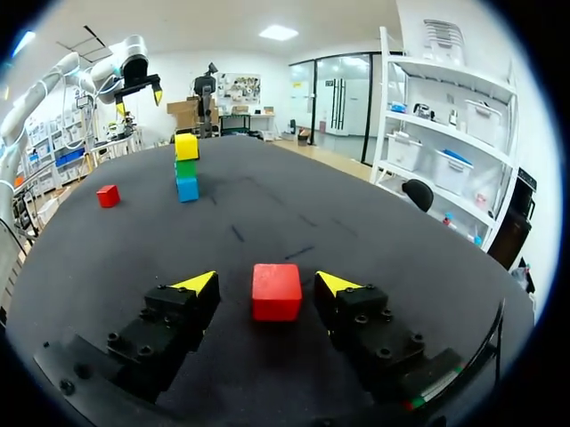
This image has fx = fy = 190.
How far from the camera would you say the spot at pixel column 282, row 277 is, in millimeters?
113 millimeters, roughly.

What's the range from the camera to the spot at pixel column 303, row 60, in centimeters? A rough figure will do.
About 380 centimeters.

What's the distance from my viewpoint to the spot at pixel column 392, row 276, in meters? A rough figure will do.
0.14 meters or so.

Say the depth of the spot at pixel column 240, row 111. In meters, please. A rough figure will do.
Maybe 4.22 meters.

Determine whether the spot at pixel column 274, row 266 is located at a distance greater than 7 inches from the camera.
Nope.

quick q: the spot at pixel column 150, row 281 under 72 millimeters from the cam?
Nope.

